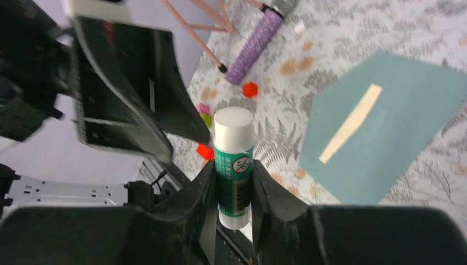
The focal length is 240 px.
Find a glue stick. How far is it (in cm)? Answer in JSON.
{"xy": [234, 131], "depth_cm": 10.4}
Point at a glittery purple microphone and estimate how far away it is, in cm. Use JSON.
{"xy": [270, 30], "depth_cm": 52.8}
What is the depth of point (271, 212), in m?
0.068
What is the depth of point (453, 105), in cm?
28.3
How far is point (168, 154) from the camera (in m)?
0.176
